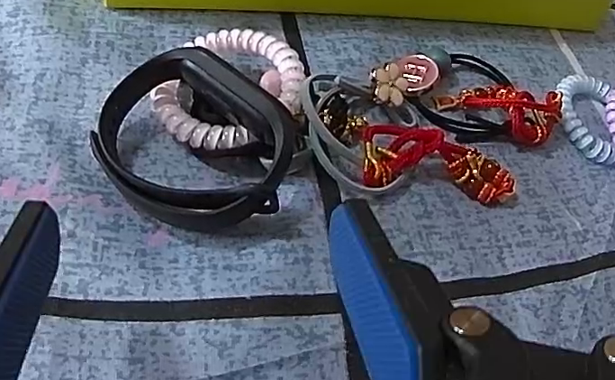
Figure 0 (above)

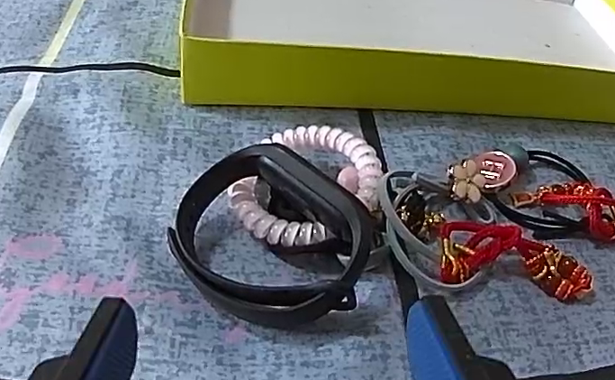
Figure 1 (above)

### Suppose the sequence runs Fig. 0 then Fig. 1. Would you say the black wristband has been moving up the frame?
no

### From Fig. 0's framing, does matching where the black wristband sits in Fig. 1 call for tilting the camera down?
no

